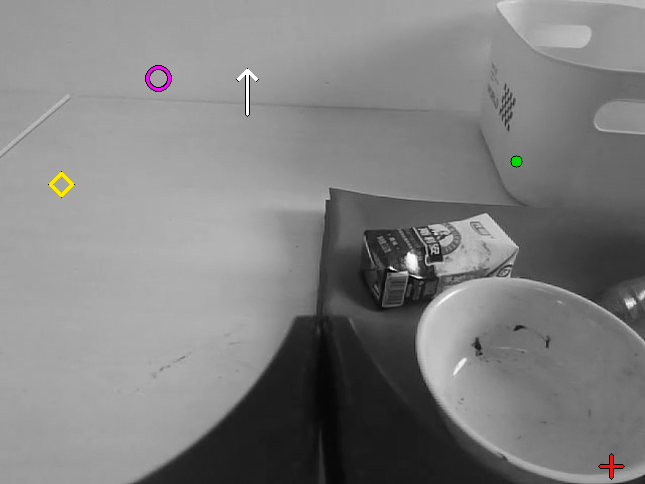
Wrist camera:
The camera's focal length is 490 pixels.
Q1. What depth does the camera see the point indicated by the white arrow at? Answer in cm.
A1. 64

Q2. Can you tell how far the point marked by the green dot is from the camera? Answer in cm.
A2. 47

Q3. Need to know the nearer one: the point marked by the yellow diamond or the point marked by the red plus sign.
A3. point marked by the red plus sign

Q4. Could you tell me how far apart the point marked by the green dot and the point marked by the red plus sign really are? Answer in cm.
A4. 29

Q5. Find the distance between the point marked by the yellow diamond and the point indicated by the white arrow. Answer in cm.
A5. 27

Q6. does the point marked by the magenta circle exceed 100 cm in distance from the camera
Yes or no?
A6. No

